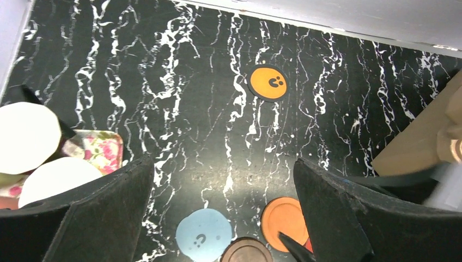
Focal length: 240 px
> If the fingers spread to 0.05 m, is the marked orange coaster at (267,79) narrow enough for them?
no
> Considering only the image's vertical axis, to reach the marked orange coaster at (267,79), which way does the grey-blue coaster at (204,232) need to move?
up
